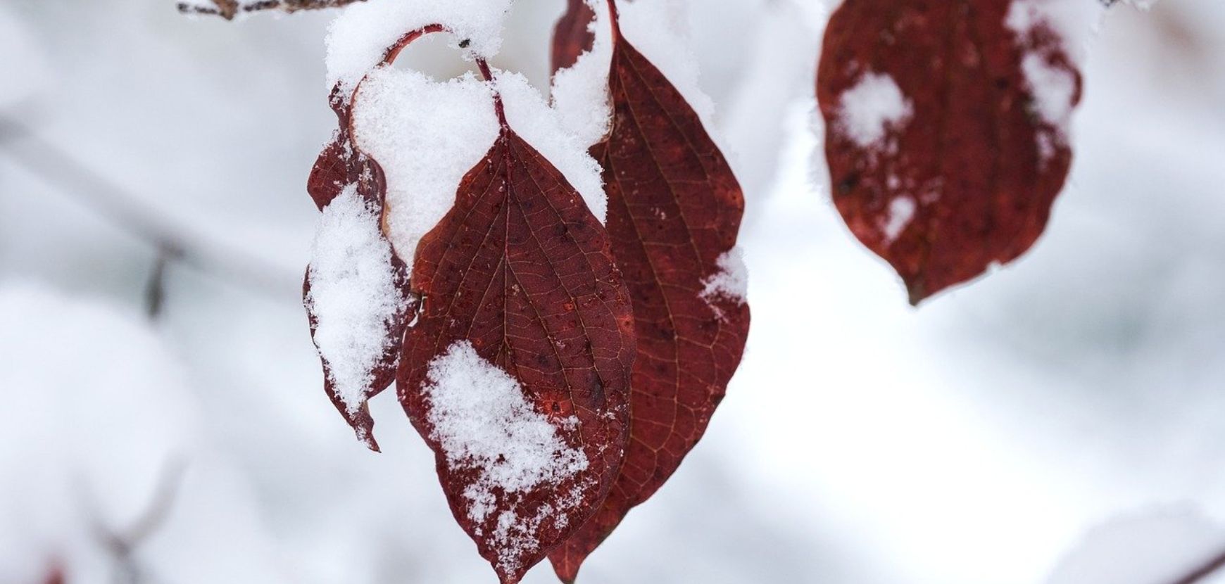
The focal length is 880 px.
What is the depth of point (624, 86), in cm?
12.0
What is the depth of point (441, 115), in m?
0.118
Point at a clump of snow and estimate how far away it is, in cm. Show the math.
Position in the image: (499, 446)
Edge pixels: (450, 348), (536, 544)
Apparent span = √((536 - 450)² + (544 - 348)²) = 214 px
Real span ≈ 2.6 cm
Depth = focal length · real span / apparent span = 880 · 2.6 / 214 = 10.7 cm
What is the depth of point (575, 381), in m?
0.109
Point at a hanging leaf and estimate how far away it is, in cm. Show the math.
Position in the image: (354, 272)
Edge pixels: (362, 441), (387, 51)
Apparent span = √((387 - 362)² + (441 - 51)²) = 391 px
Real span ≈ 5.2 cm
Depth = focal length · real span / apparent span = 880 · 5.2 / 391 = 11.7 cm
